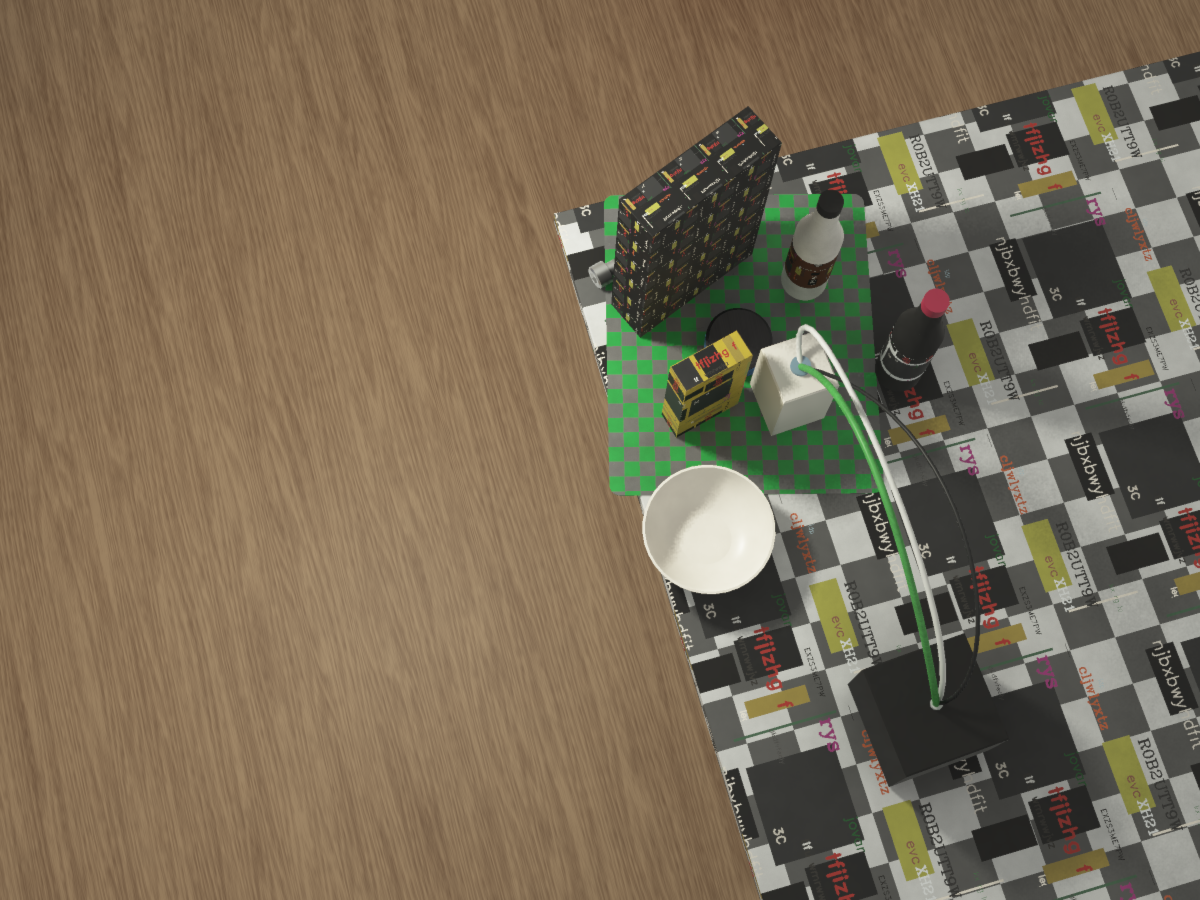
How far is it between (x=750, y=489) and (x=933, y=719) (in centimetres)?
35.5

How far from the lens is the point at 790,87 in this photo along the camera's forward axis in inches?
129.01

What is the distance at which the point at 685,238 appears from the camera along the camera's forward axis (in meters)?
1.933

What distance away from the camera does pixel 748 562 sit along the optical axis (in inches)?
80.28

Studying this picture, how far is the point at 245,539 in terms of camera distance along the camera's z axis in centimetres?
298.0

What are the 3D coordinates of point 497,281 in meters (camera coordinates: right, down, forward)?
(-0.193, -0.318, 3.140)

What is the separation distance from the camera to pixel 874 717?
1.934 m

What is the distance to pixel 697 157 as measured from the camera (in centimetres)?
187.8

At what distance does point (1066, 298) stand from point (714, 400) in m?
0.506

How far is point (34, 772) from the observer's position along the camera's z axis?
2.850 m

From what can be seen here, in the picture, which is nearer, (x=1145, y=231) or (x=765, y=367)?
(x=765, y=367)

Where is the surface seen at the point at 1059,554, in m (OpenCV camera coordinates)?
(0.571, 0.130, 2.072)

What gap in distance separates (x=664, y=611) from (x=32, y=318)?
1292 mm

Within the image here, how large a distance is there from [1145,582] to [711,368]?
2.018 feet

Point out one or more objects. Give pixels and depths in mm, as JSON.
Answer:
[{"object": "box", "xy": [692, 221], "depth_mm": 1899}]

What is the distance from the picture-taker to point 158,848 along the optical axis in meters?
2.817

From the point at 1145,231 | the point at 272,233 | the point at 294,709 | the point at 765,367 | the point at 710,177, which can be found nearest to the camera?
the point at 710,177

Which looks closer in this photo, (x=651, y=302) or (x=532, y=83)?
(x=651, y=302)
